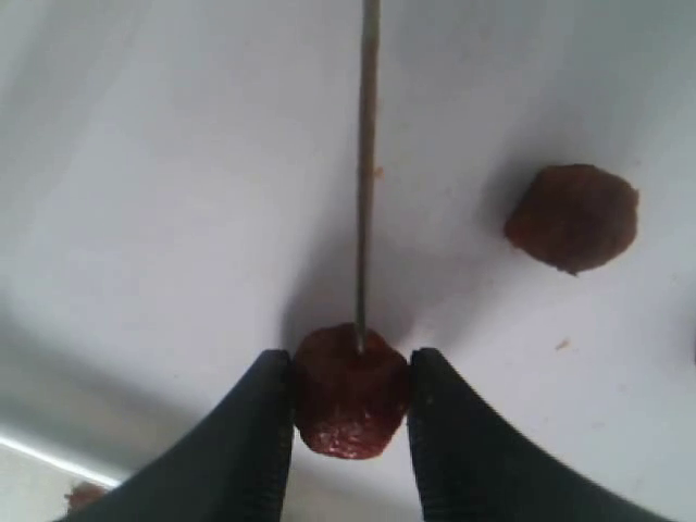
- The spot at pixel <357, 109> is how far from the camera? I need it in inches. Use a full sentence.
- From the viewpoint of this photo, the spot at pixel <357, 109> is 4.6 inches away.
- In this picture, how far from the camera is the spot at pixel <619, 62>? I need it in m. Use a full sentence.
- The spot at pixel <619, 62> lies at roughly 0.123 metres from the camera.
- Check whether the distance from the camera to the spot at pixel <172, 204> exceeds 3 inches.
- Yes
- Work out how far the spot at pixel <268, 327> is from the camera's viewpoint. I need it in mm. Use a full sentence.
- The distance from the camera to the spot at pixel <268, 327> is 126 millimetres.
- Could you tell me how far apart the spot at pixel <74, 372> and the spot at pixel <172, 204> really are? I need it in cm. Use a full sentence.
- The spot at pixel <172, 204> lies at a distance from the spot at pixel <74, 372> of about 4.4 centimetres.
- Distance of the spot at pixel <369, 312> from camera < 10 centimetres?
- No
